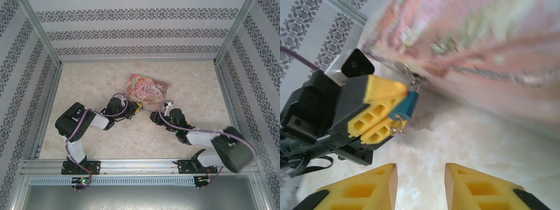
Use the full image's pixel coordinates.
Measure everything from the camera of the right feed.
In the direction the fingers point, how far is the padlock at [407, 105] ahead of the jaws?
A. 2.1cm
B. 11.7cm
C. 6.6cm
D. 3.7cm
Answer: C. 6.6cm
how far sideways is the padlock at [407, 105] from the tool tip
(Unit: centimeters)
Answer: 1.2cm left
